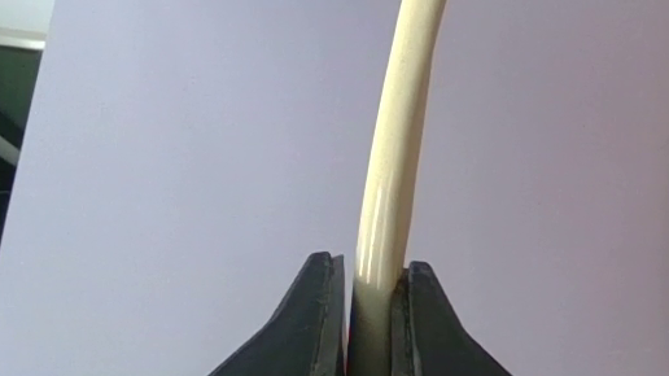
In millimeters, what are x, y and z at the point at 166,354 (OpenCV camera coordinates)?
(-178, 178, 909)

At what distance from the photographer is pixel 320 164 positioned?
958 mm

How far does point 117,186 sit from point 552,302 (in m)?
0.51

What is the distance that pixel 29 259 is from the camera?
0.93m

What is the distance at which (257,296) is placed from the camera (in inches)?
36.38

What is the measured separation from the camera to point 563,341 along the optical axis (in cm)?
91.8

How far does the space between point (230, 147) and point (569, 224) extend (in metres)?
0.40

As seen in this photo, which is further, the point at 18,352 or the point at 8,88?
the point at 8,88

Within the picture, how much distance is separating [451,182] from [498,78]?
0.464 feet

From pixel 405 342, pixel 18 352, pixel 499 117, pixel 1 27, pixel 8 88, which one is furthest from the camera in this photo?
pixel 8 88

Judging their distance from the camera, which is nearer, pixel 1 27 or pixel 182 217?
pixel 182 217

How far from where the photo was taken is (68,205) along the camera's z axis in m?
0.94

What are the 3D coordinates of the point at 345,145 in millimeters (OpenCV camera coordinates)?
(14, -49, 964)

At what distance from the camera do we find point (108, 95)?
971 mm

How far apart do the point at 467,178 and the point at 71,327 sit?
1.526 ft

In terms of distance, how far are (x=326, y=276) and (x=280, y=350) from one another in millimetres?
30

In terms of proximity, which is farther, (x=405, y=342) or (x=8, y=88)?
(x=8, y=88)

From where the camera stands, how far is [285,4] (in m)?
1.00

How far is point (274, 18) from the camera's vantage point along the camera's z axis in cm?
99.7

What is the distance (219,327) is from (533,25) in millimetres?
514

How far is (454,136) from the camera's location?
3.185 ft

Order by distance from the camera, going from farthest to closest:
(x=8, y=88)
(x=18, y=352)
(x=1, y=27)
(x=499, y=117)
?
1. (x=8, y=88)
2. (x=1, y=27)
3. (x=499, y=117)
4. (x=18, y=352)

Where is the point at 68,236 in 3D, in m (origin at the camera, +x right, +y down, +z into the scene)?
(-0.291, 0.053, 0.933)
